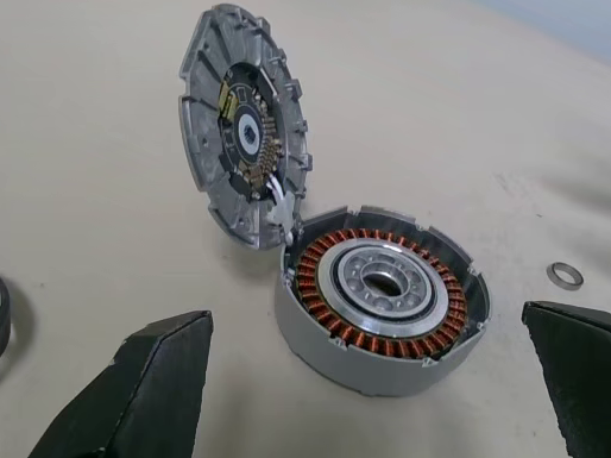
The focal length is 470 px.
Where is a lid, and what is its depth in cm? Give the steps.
Position in the image: (241, 123)
Opposite edges: (225, 5), (262, 248)
Size in the image = √((262 - 225)² + (248 - 5)²) = 246 px
Physical size ≈ 8.4 cm
Depth = focal length · physical size / size in the image = 470 · 8.4 / 246 = 16.0 cm
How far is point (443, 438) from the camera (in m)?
0.174
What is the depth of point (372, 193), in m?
0.273
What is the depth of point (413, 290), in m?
0.195
